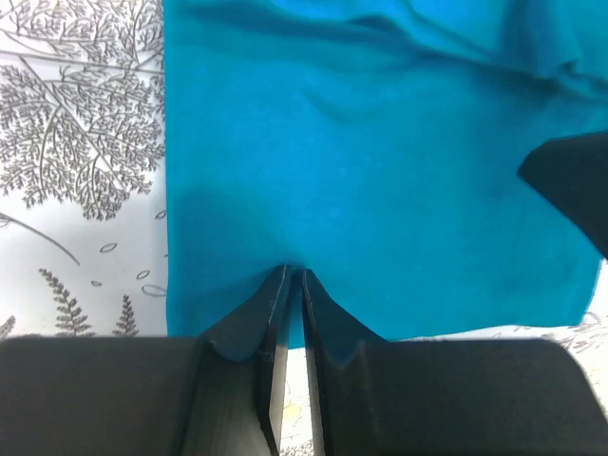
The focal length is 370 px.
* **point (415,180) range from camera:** 14.6 centimetres
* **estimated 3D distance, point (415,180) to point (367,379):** 12.0 centimetres
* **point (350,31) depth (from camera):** 11.8 centimetres
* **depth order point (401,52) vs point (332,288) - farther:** Point (332,288)
